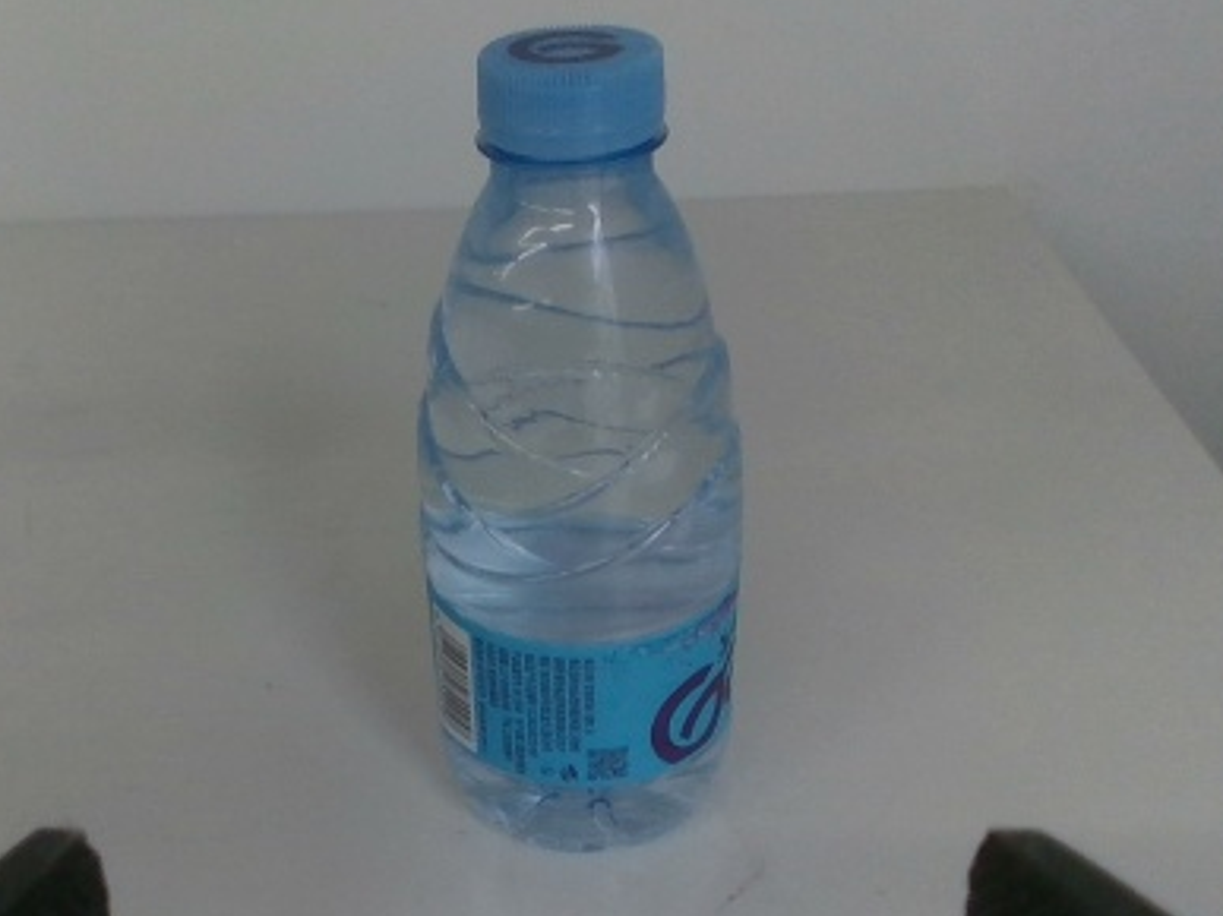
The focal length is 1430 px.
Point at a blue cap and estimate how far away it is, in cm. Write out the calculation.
Position in the image: (570, 80)
Endpoints: (478, 93), (662, 93)
Size in the image = 662 − 478 = 184 px
True size ≈ 2.9 cm
Depth = focal length × true size / size in the image = 1430 × 2.9 / 184 = 22.5 cm
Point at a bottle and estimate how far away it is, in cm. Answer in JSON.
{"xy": [576, 421], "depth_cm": 25.1}
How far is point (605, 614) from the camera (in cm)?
26.9
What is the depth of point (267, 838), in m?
0.318
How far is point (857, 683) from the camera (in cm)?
35.0
